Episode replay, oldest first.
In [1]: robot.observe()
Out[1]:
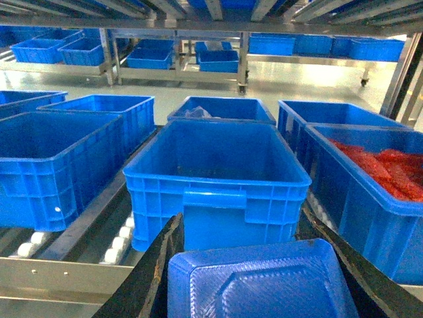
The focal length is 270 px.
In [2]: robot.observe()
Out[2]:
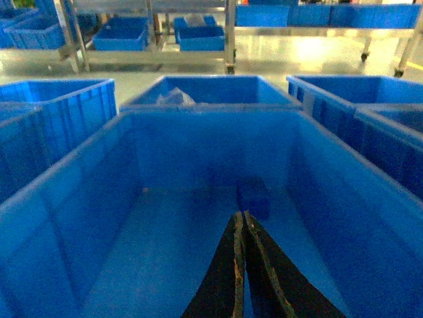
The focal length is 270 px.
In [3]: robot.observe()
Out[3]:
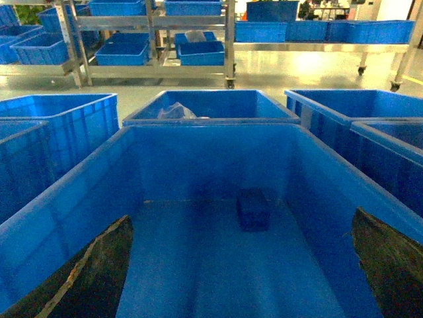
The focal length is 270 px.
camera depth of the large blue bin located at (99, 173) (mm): 341
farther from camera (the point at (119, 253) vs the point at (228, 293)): point at (228, 293)
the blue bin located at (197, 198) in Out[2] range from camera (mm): 499
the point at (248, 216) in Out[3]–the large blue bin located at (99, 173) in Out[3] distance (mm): 234
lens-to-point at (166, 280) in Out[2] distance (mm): 342
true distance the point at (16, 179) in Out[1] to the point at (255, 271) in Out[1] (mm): 583
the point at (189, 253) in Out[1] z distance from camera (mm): 68
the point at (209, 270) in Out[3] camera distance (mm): 381
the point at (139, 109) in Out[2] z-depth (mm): 484
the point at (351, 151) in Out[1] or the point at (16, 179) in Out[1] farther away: point at (351, 151) in Out[1]
